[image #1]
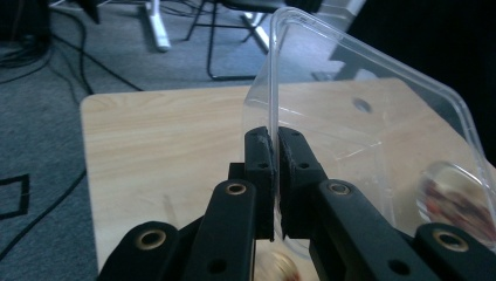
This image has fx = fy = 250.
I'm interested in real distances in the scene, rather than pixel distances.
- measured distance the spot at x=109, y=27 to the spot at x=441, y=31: 179.5 cm.
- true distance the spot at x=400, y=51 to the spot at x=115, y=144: 164.4 cm.
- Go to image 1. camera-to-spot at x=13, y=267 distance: 69.8 cm.
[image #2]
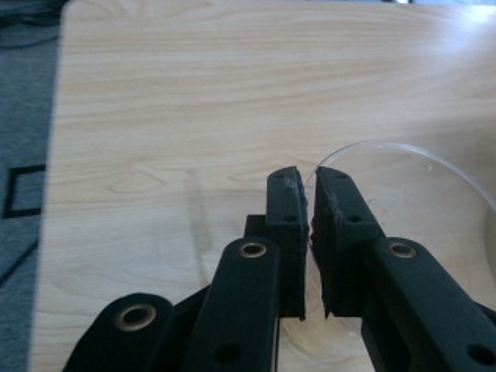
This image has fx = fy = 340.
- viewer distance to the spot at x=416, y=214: 21.3 cm.
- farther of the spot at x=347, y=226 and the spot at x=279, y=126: The spot at x=279, y=126.
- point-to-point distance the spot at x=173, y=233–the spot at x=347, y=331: 10.6 cm.
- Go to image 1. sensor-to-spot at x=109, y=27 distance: 146.2 cm.
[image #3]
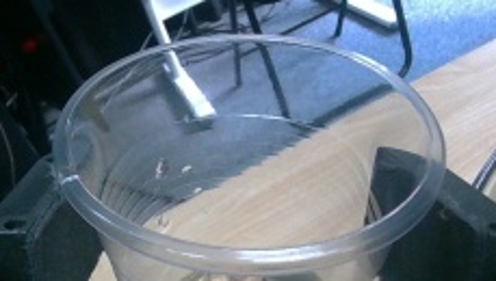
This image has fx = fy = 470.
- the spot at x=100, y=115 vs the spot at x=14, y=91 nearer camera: The spot at x=100, y=115.
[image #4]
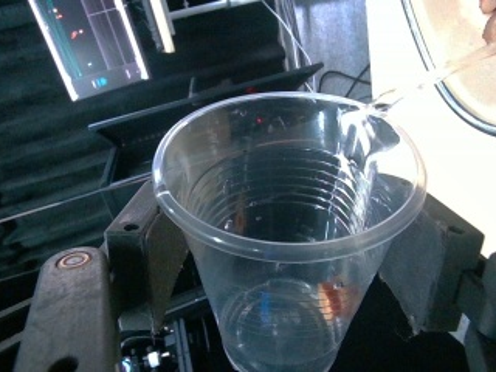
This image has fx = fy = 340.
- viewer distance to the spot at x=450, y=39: 13.6 cm.
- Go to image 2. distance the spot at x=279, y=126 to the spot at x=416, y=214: 10.9 cm.
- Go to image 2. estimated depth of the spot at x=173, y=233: 19.2 cm.
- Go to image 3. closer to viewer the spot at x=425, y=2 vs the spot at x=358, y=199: The spot at x=358, y=199.
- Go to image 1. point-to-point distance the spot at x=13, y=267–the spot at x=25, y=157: 37.0 cm.
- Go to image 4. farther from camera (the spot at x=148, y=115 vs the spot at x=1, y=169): The spot at x=1, y=169.
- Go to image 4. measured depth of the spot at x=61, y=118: 185.7 cm.
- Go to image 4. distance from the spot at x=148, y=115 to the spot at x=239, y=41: 87.8 cm.
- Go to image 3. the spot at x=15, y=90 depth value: 157.7 cm.
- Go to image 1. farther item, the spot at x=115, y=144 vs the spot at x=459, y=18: The spot at x=459, y=18.
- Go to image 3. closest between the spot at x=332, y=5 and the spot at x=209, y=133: The spot at x=209, y=133.
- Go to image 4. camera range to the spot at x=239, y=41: 194.4 cm.
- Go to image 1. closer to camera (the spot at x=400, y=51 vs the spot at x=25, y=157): The spot at x=25, y=157.
